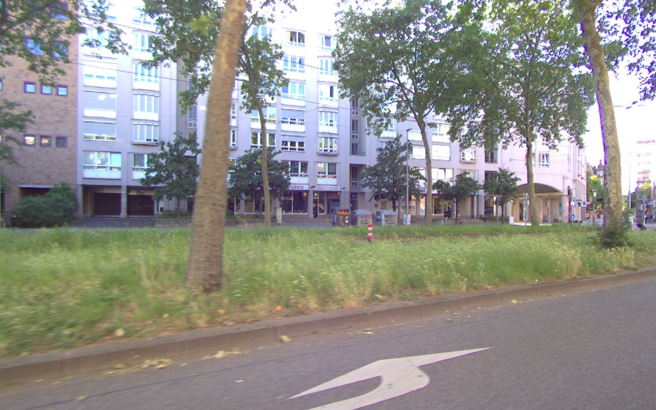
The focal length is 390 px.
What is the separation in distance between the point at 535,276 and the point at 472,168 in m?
44.3

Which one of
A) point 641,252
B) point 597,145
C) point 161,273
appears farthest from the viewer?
point 597,145

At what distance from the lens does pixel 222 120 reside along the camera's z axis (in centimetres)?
557

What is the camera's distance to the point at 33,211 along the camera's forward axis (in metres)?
29.4

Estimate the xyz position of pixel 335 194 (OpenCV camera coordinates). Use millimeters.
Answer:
(939, -1157, 46079)

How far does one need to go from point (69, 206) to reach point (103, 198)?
1403 cm

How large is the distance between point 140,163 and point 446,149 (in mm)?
34262

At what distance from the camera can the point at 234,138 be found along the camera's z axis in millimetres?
39250

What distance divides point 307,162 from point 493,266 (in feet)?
116

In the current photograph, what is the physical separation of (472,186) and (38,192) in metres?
43.3

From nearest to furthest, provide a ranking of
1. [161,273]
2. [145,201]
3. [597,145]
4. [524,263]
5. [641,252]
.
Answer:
[161,273] < [524,263] < [641,252] < [597,145] < [145,201]

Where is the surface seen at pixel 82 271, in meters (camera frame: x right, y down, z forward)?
(-3.81, 0.99, 6.01)

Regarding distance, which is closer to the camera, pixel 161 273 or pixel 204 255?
pixel 204 255

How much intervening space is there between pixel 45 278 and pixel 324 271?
157 inches

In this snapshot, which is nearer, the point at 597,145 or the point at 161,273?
the point at 161,273

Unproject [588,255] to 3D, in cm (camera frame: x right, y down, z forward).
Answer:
(658, 122, 992)

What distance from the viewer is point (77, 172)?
115 ft

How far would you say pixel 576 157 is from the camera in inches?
2485

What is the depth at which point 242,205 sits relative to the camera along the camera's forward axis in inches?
1561

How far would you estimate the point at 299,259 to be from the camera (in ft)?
23.1

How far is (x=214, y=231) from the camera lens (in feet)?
18.4

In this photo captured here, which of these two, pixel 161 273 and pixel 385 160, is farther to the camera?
pixel 385 160

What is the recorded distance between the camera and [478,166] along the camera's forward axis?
162 feet
